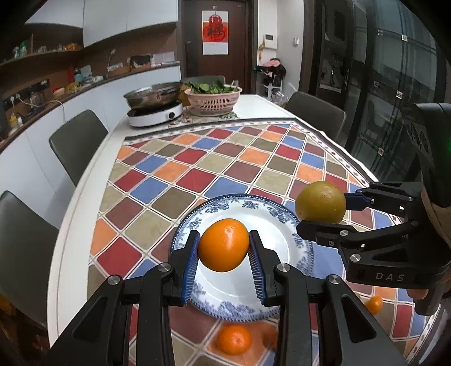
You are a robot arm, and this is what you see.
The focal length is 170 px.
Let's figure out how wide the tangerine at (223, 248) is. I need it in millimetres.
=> Roughly 30mm.
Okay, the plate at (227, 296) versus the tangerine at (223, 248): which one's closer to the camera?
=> The closer one is the tangerine.
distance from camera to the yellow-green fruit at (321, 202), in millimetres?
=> It's about 125mm away.
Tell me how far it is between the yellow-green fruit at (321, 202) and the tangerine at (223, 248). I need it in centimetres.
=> Straight line: 8.8cm.
